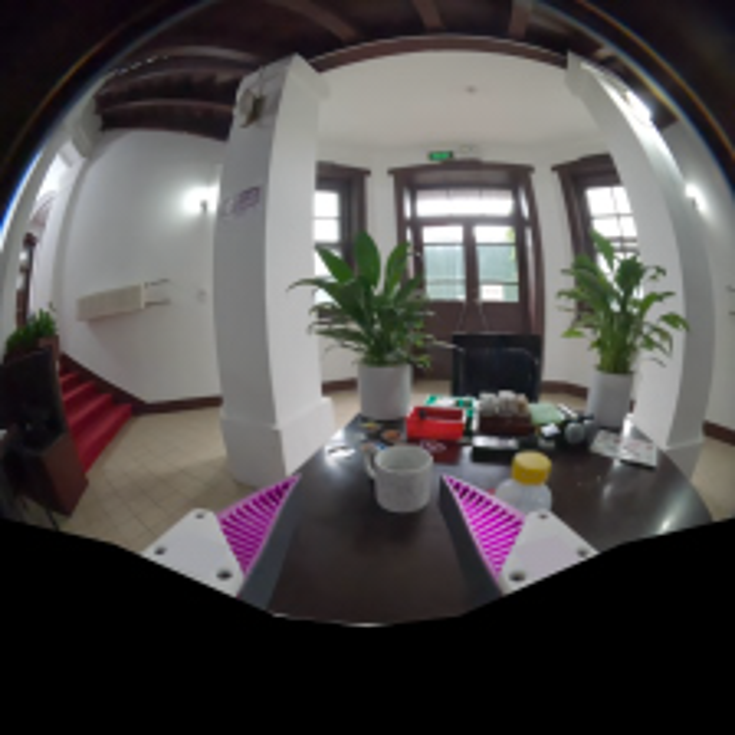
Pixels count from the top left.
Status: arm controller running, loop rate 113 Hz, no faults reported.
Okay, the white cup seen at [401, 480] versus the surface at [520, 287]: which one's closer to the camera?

Going with the white cup seen at [401, 480].

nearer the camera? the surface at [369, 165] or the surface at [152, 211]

Going with the surface at [152, 211].

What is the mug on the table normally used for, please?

Holding drinks

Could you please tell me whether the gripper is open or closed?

The gripper is open, with a wide gap between its two fingers.

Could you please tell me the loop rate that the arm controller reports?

113 Hz

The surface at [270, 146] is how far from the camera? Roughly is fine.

It's 1.1 m away.

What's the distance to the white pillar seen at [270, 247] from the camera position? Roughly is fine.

Depth: 1.3 m.

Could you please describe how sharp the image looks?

The image is a little soft and low in resolution, so fine details are blurry.

